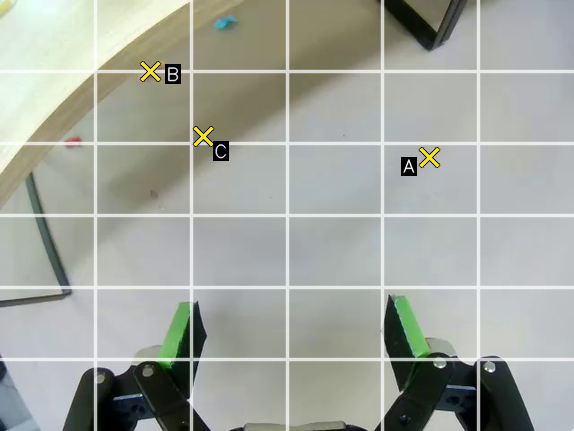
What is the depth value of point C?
I'd say 236 millimetres.

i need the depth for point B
Point B sits about 244 millimetres away.

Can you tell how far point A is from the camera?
It's 228 millimetres away.

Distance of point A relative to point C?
Looks like 173 millimetres.

